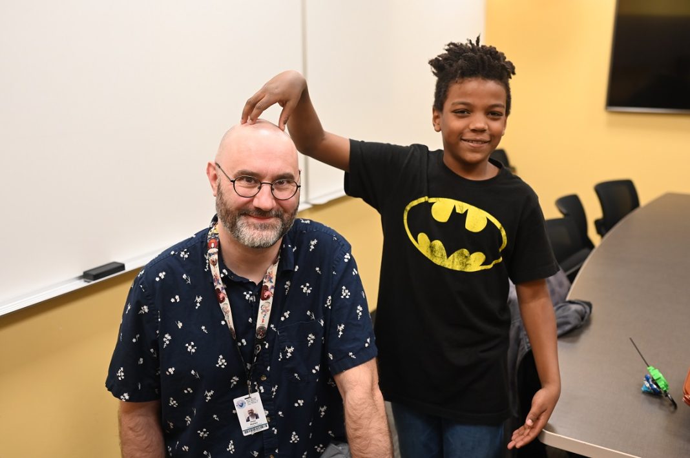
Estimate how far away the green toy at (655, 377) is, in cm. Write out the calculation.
Edges: (629, 337), (676, 408)
Actual size ≈ 23.6 cm
Size in the image = √((676 − 629)² + (408 − 337)²) = 85 px
Focal length ≈ 590 px
Distance from the camera = focal length × actual size / size in the image = 590 × 23.6 / 85 = 163.8 cm
